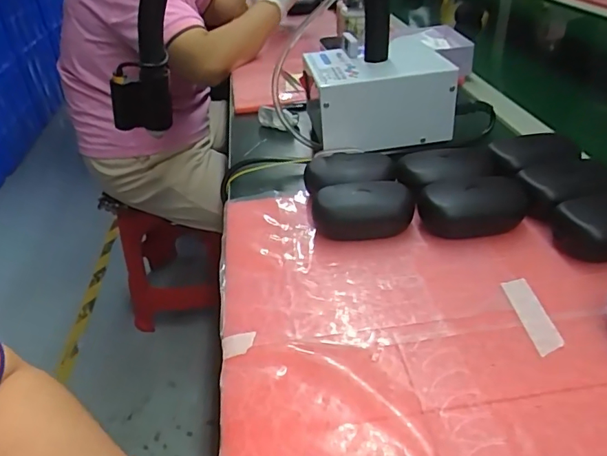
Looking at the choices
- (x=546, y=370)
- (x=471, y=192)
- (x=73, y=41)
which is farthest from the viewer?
(x=73, y=41)

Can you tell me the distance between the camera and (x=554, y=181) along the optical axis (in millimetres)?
412

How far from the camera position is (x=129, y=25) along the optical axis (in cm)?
84.5

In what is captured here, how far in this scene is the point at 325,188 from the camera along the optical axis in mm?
435

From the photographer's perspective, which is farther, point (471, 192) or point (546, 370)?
point (471, 192)

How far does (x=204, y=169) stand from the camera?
106.4cm

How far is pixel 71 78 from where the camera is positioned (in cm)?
96.2

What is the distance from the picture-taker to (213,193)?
1051 millimetres

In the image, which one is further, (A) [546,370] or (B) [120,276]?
(B) [120,276]

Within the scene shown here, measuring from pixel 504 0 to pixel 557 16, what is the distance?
0.194 meters

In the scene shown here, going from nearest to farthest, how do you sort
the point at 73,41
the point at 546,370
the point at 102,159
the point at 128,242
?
the point at 546,370, the point at 73,41, the point at 102,159, the point at 128,242

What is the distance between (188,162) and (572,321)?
33.74 inches

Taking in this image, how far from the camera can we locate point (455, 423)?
0.273 metres

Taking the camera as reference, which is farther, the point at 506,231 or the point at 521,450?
the point at 506,231

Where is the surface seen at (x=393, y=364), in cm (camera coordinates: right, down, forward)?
(5.8, 8.7, 31.0)

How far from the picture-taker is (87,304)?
4.877 ft

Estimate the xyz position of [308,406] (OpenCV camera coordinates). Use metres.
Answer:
(0.003, 0.106, 0.291)

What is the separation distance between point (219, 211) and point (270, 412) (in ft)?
2.591

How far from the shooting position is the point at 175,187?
1025mm

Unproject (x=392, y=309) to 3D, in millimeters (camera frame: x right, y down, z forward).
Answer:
(64, 59, 351)

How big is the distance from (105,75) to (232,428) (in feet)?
2.776

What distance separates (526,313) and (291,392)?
0.172 meters

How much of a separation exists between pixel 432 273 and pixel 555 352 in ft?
0.336
